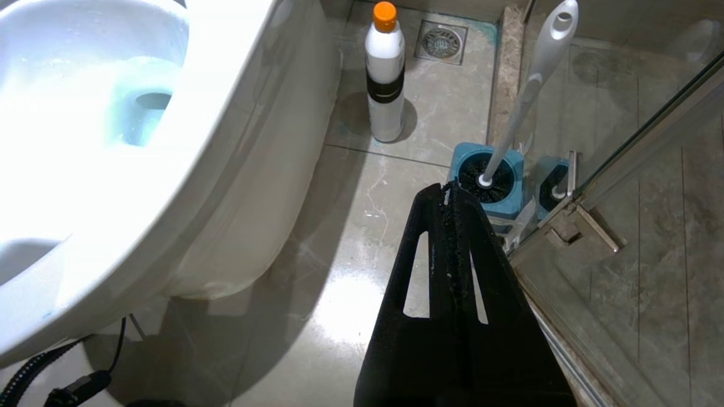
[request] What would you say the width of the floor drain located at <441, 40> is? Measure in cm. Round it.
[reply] I'd say 10 centimeters.
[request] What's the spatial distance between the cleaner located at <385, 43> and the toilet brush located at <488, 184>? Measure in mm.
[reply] 244 millimeters
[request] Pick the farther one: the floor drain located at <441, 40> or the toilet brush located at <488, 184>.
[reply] The more distant is the floor drain.
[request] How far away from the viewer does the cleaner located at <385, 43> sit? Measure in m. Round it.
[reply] It's roughly 0.56 meters from the lens.
